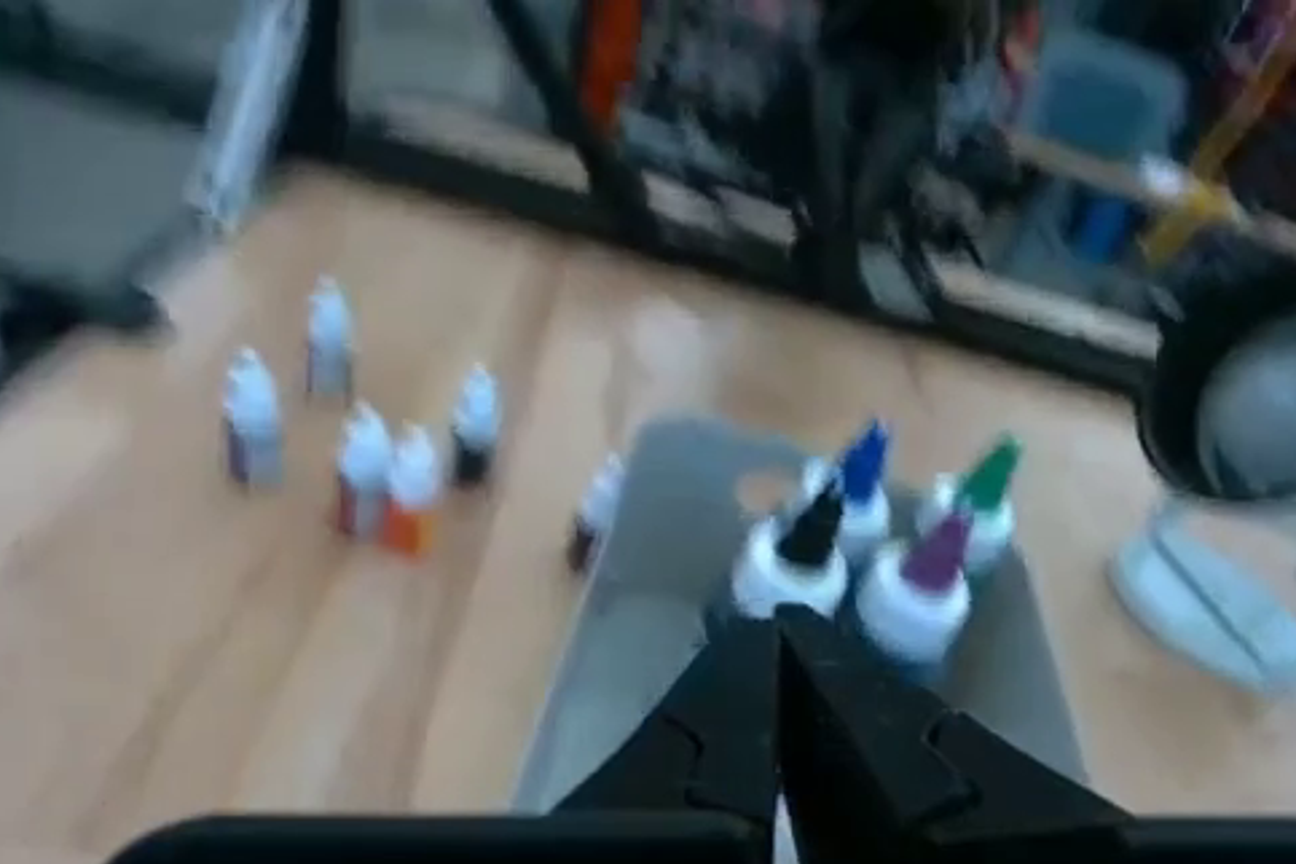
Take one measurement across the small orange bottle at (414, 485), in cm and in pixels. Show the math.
Actual span ≈ 4.8 cm
Endpoints: (403, 555), (423, 430)
Apparent span = √((423 - 403)² + (555 - 430)²) = 127 px
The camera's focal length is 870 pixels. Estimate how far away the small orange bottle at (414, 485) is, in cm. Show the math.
Distance from the camera = focal length · actual span / apparent span = 870 · 4.8 / 127 = 32.9 cm
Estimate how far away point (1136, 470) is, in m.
0.579
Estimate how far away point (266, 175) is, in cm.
54.1
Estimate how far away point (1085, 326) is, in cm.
74.8
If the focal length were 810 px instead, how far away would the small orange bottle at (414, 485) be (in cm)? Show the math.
Distance from the camera = focal length · actual span / apparent span = 810 · 4.8 / 127 = 30.6 cm
